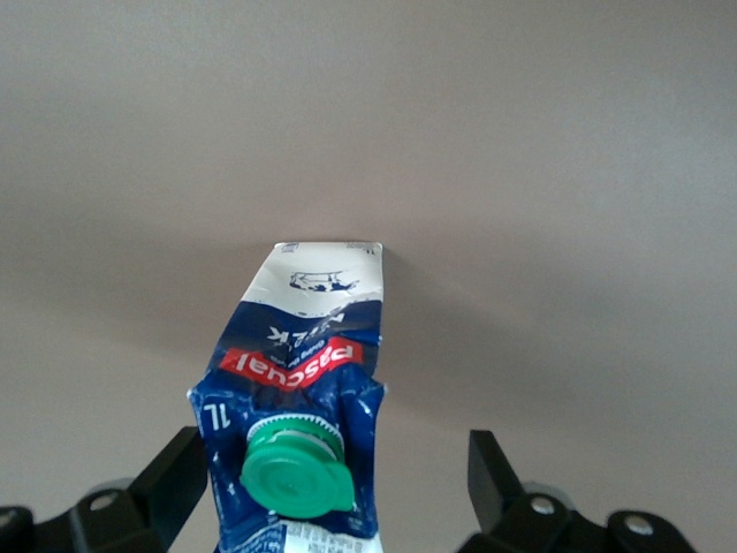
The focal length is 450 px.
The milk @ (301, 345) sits 4 cm from the gripper's fingertips.
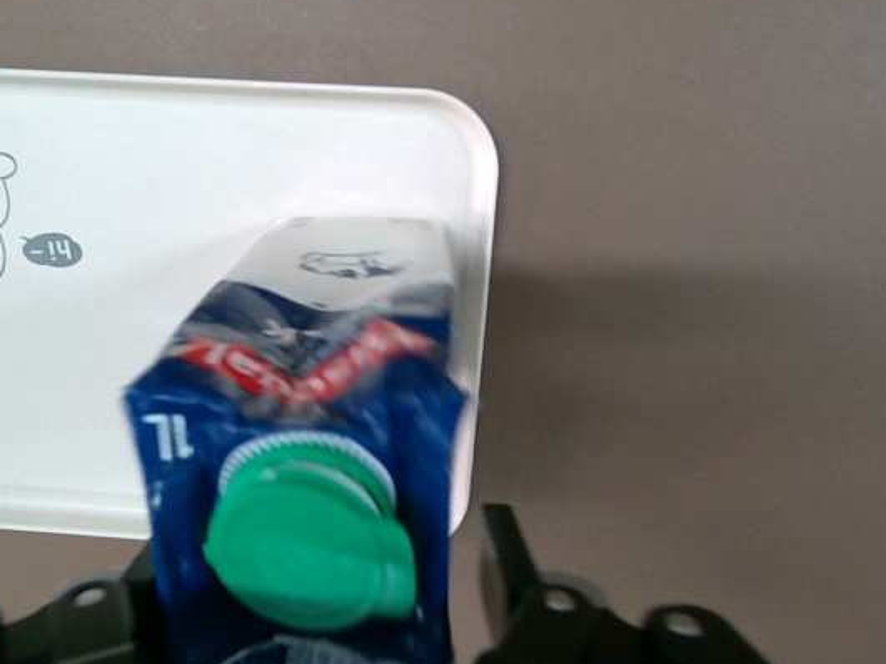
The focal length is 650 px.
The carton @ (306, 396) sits 8 cm from the gripper's fingertips.
